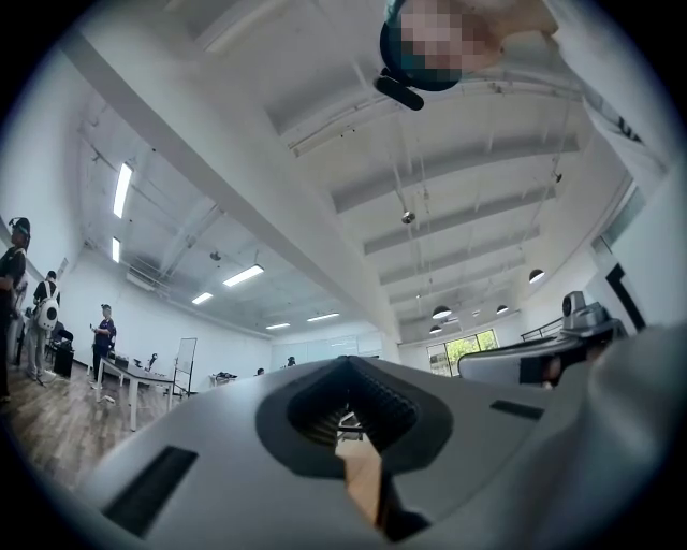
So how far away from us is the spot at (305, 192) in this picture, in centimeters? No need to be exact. About 183 centimeters.
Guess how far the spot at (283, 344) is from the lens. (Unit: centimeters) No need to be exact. About 644 centimeters.
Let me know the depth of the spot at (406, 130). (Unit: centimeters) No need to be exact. About 164 centimeters.
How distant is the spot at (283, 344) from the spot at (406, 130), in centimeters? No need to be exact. About 767 centimeters.
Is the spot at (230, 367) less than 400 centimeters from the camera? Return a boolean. False
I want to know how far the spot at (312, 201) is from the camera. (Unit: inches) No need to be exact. About 77 inches.
